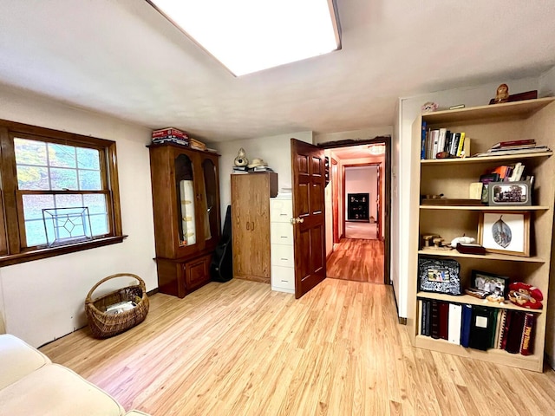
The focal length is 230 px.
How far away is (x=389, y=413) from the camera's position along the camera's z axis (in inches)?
50.9

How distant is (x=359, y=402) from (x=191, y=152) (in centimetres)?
301

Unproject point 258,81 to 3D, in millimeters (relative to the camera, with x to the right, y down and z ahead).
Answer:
(-136, -923, 1650)

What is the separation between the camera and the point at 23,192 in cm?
185

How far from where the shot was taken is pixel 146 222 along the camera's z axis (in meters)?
2.84

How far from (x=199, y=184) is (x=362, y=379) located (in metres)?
2.74

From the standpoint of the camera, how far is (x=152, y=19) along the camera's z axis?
3.43ft

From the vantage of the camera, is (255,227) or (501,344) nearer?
(501,344)

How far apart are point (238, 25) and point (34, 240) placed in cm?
238

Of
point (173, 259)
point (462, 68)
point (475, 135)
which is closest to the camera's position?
point (462, 68)

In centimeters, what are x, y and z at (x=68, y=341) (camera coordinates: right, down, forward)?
(-188, 119, 202)

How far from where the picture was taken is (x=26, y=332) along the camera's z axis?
1856mm

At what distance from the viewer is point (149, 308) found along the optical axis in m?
2.57

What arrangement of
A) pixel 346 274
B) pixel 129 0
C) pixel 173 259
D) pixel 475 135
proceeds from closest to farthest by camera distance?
1. pixel 129 0
2. pixel 475 135
3. pixel 173 259
4. pixel 346 274

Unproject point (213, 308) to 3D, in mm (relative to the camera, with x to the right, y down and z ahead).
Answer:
(-723, 1137, 2561)

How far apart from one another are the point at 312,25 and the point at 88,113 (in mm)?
2397

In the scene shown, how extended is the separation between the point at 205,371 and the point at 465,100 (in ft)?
9.69

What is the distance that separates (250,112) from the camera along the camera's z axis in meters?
2.30

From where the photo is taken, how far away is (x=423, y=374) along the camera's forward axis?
156cm

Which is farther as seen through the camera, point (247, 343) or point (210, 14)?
point (247, 343)

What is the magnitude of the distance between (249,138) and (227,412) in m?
3.12

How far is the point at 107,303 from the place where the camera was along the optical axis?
235cm

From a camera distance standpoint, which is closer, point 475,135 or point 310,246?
point 475,135
